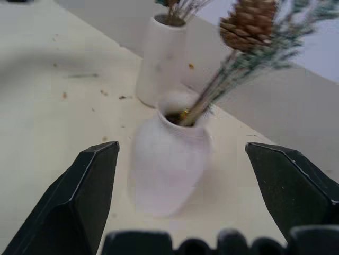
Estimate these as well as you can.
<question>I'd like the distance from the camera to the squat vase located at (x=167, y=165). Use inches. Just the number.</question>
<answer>6.9</answer>
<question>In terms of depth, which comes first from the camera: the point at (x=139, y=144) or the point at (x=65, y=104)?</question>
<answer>point at (x=139, y=144)</answer>
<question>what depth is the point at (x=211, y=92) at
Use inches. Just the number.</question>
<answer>6.6</answer>
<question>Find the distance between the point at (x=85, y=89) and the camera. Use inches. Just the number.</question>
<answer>14.8</answer>
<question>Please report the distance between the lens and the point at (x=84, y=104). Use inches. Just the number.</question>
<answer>13.7</answer>
